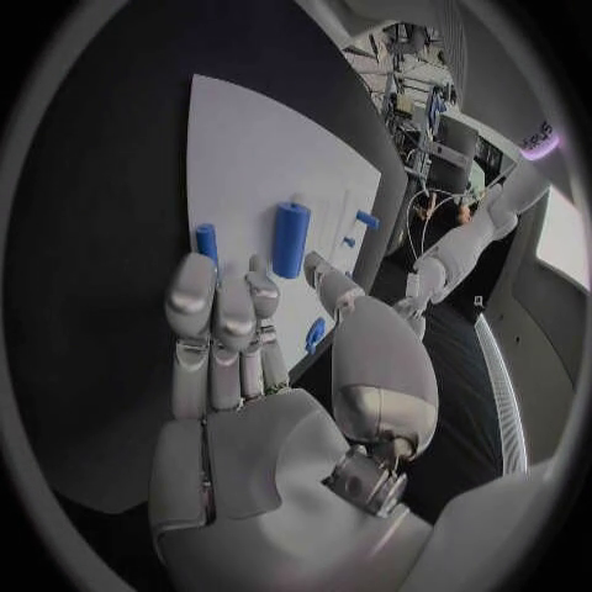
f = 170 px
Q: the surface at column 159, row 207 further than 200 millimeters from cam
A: No
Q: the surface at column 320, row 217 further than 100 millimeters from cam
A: Yes
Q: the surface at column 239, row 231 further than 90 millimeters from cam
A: Yes
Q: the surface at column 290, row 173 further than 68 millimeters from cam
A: Yes
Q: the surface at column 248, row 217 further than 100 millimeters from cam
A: Yes
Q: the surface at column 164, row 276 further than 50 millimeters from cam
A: Yes
